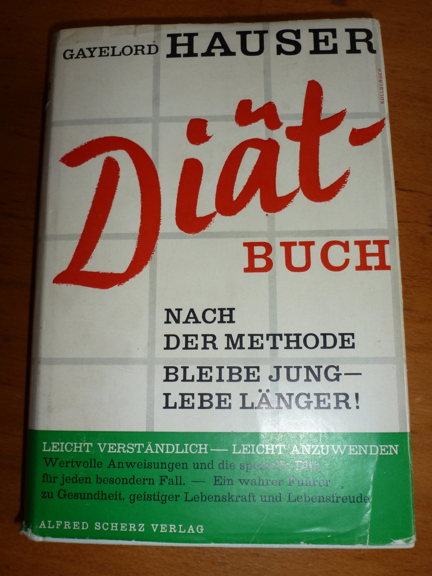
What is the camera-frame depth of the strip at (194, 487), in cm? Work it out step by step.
Edge pixels: (26, 487), (411, 490)
Actual size across the view ≈ 14.2 cm
Size in the image = √((411 - 26)² + (490 - 487)²) = 385 px
Focal length ≈ 550 px
Distance from the camera = focal length · actual size / size in the image = 550 · 14.2 / 385 = 20.3 cm
